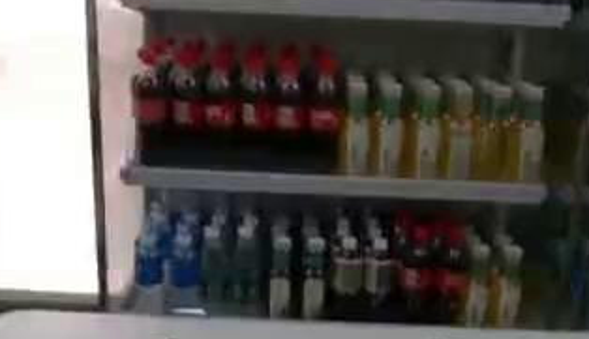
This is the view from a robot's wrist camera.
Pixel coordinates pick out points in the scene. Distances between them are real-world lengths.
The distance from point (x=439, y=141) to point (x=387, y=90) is 0.15 meters.
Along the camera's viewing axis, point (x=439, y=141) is 1.29 meters out.
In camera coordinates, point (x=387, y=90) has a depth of 1.28 meters.
